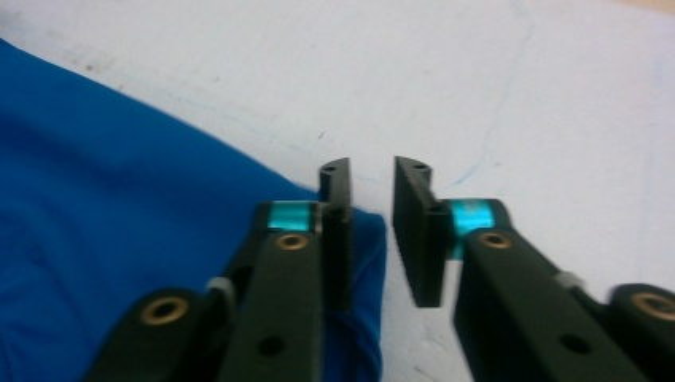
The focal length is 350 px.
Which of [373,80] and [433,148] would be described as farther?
[373,80]

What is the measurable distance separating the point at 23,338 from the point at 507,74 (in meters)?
0.252

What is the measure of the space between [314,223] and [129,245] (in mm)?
87

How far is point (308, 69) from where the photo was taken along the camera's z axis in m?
0.202

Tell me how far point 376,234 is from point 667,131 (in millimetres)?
160

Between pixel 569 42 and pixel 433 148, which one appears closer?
pixel 433 148

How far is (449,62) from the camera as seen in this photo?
0.200m

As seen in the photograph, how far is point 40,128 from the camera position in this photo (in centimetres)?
16.2

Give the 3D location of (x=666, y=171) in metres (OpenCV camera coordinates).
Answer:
(0.151, -0.009, 0.158)

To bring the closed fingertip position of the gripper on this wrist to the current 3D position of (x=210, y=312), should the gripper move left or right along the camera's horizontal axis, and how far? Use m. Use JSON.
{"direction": "left", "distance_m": 0.030}

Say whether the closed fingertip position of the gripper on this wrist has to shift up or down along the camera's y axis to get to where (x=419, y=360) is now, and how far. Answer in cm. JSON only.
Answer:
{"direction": "down", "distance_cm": 5.4}

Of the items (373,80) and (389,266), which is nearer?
(389,266)

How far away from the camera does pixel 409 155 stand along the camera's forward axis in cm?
16.7

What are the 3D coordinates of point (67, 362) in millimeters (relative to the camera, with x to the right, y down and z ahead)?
(-96, 61, 122)

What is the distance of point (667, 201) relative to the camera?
150mm

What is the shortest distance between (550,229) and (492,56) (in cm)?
11.1

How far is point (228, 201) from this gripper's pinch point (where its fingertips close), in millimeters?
56

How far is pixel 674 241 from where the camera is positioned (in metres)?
0.141

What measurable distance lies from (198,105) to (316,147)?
0.239ft

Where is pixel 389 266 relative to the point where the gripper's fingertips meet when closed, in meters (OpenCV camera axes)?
(0.011, 0.022, 0.018)

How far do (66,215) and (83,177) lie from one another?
17 mm

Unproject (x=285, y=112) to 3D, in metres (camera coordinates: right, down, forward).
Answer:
(-0.027, -0.042, 0.185)

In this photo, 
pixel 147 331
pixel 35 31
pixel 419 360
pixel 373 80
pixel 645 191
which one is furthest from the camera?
pixel 35 31

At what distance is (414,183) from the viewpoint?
3.70 inches

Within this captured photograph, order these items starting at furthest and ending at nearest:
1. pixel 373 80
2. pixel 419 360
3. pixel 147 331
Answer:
pixel 373 80
pixel 419 360
pixel 147 331

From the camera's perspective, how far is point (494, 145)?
0.169 m

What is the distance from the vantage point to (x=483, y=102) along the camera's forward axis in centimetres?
18.3
